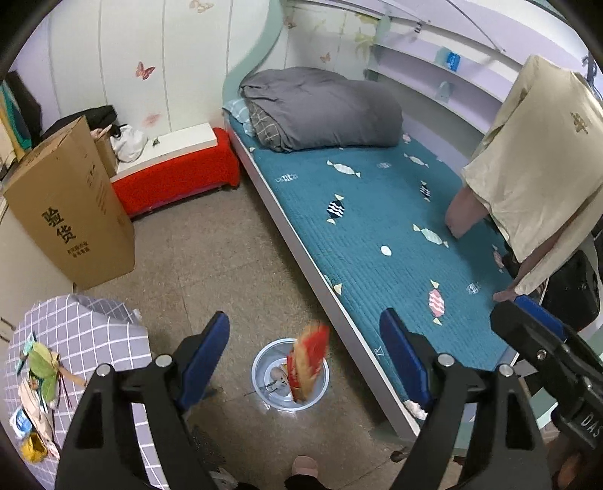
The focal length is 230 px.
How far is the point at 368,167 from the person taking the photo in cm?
106.3

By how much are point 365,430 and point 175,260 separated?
1.240m

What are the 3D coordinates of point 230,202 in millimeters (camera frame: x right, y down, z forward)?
(-458, -310, 1388)

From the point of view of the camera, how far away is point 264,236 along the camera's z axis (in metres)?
1.265

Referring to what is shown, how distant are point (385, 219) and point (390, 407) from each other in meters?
0.667

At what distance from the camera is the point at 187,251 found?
3.764 ft

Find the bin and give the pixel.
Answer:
[290, 376]

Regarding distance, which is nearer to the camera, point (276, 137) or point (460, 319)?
point (460, 319)

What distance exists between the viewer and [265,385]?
0.757 metres

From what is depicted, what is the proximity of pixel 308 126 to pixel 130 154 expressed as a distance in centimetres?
100.4

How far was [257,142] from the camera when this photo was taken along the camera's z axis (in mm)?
1068

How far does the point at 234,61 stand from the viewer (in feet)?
3.331

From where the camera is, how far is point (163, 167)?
41.19 inches

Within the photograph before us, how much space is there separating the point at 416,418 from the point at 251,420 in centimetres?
62.8

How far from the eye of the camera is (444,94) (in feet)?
3.159

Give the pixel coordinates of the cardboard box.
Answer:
(71, 210)

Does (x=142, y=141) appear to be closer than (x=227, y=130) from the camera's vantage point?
Yes

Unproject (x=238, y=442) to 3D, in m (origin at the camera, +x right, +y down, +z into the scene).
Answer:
(-0.259, 0.759, 0.661)

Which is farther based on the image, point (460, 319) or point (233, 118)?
point (233, 118)

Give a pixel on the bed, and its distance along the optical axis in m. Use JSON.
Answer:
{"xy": [377, 233], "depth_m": 0.804}
